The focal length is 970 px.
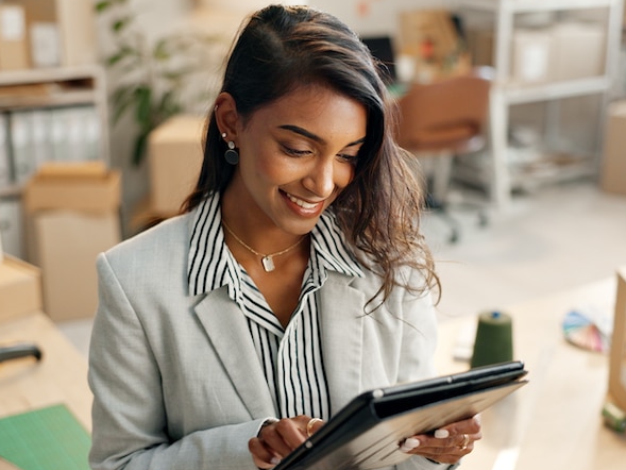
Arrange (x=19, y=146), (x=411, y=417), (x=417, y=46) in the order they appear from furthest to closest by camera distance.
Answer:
(x=417, y=46) > (x=19, y=146) > (x=411, y=417)

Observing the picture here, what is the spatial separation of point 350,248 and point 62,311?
2606 millimetres

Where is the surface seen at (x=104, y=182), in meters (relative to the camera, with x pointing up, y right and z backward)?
(0.21, -0.84, -3.93)

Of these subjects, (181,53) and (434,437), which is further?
(181,53)

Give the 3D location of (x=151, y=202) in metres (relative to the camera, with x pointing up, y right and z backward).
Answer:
(0.15, -0.73, -4.41)

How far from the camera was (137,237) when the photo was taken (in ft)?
4.88

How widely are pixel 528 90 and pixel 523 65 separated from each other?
0.17 meters

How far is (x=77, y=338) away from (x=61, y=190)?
1.92 ft

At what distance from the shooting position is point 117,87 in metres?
4.69

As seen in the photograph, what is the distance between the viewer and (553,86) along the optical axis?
541cm

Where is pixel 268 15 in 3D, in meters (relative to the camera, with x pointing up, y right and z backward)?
(0.32, -0.06, -1.41)

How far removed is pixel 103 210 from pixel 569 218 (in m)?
2.51

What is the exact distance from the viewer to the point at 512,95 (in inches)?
205

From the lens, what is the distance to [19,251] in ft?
13.6

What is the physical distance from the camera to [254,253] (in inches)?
60.9

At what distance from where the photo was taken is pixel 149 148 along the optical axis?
4167 mm

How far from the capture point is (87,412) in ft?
6.85

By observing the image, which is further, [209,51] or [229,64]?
[209,51]

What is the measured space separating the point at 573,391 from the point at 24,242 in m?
2.78

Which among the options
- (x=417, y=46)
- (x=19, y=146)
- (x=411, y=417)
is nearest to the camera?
(x=411, y=417)

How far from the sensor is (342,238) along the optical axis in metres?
1.58

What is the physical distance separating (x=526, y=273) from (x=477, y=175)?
4.15 ft
